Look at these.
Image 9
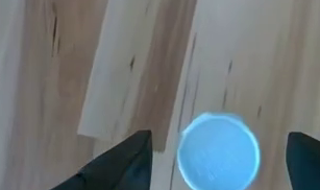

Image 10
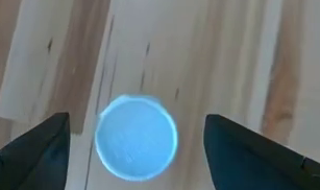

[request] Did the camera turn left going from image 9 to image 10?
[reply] No
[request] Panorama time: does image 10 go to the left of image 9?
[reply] No
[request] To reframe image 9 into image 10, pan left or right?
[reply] Right
